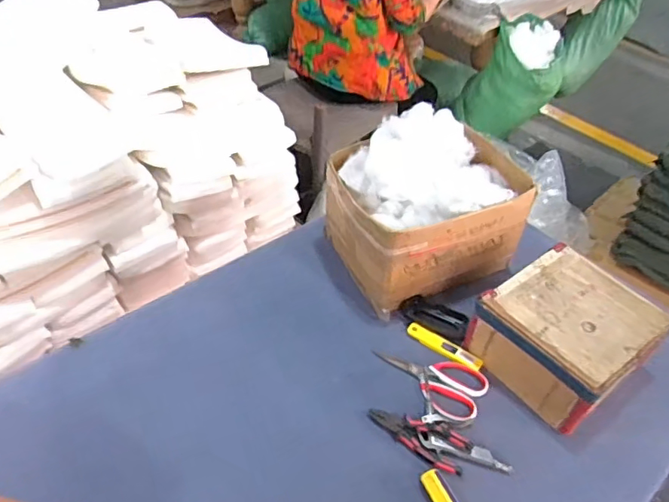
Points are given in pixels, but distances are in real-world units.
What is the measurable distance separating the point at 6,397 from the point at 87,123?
781 mm

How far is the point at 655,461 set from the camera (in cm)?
76.7

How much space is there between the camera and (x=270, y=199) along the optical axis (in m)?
1.72

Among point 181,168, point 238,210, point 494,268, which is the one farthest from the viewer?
point 238,210

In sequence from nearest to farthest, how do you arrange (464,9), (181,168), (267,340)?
(267,340) → (181,168) → (464,9)

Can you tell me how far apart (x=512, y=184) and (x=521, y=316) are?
0.27m

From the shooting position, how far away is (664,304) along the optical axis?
2046 millimetres

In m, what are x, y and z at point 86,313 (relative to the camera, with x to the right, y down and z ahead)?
(-0.692, 0.175, 1.458)

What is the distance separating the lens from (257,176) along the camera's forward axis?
5.328 ft

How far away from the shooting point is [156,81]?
1.44 meters

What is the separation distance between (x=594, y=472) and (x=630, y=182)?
2.23m

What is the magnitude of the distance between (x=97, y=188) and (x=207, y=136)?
38.4 centimetres

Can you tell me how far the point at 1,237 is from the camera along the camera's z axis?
3.877 ft

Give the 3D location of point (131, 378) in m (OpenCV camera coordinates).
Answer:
(-0.341, 0.216, 0.875)

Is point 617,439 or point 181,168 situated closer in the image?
point 617,439

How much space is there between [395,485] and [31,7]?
4.970 ft

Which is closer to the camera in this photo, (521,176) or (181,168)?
(521,176)

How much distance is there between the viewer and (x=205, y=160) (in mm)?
1517

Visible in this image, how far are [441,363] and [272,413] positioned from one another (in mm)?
290

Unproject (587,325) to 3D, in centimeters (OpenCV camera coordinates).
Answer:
(37.8, 11.4, 79.3)

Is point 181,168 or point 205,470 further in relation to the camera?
point 181,168

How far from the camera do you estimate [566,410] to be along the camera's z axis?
30.51 inches

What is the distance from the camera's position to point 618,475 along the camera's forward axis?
0.76 meters
